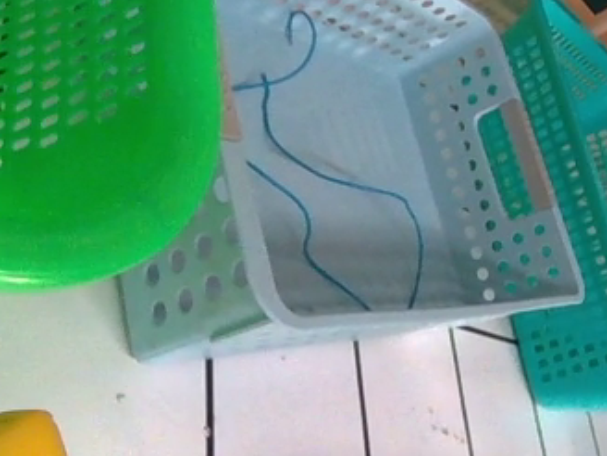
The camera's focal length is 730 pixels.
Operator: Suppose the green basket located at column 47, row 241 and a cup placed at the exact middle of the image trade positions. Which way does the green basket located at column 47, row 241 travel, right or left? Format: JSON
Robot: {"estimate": "right"}
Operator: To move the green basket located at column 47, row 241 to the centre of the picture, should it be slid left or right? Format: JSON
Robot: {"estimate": "right"}
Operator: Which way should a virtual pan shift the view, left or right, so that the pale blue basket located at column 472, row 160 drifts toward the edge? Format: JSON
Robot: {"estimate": "left"}
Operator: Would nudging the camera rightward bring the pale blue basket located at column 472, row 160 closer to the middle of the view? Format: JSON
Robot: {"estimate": "yes"}
